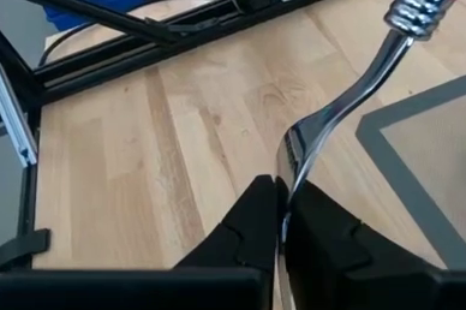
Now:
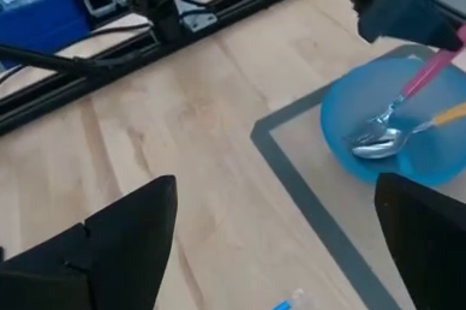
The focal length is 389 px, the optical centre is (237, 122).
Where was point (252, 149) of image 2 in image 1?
[358, 149]
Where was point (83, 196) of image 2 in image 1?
[145, 182]
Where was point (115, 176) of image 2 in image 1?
[184, 163]
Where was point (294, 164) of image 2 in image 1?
[416, 175]
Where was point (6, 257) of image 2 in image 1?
[54, 243]
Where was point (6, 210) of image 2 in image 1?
[56, 187]
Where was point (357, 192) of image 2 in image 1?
out of view
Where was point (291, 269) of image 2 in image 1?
out of view
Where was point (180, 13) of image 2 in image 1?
out of view
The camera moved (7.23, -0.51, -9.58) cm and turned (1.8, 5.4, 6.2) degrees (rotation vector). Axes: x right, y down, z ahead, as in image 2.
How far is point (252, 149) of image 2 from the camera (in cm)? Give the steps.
Same point in image 1: (358, 149)
Lens distortion: small
Corrected for the turn = (358, 149) rotated by (-1.8, -5.4, -6.2) degrees = (322, 149)
Parallax in x = 322 - 252 = 70 px
Pixels from centre = 322 - 237 = 85 px
Depth = (focal length · move right - pixels from centre · move ahead) / parallax = (389 · 7.23 - 85 · (-9.58)) / 70 = (2812.47 - (-814.3)) / 70 = 3626.77 / 70 = 51.8 cm
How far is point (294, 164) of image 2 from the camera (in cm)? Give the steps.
Same point in image 1: (416, 175)
Lens distortion: small
Corrected for the turn = (416, 175) rotated by (-1.8, -5.4, -6.2) degrees = (379, 168)
Parallax in x = 379 - 294 = 85 px
Pixels from centre = 379 - 237 = 142 px
Depth = (focal length · move right - pixels from centre · move ahead) / parallax = (389 · 7.23 - 142 · (-9.58)) / 85 = (2812.47 - (-1360.36)) / 85 = 4172.83 / 85 = 49.1 cm
